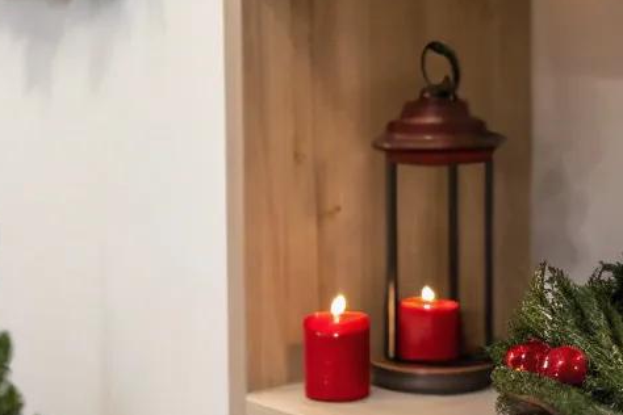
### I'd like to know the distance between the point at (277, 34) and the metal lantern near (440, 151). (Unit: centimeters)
14 centimeters

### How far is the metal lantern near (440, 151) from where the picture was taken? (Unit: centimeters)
195 centimeters

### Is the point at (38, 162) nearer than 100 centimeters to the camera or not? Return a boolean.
false

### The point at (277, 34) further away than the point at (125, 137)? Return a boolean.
false

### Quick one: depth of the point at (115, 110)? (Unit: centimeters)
230 centimeters

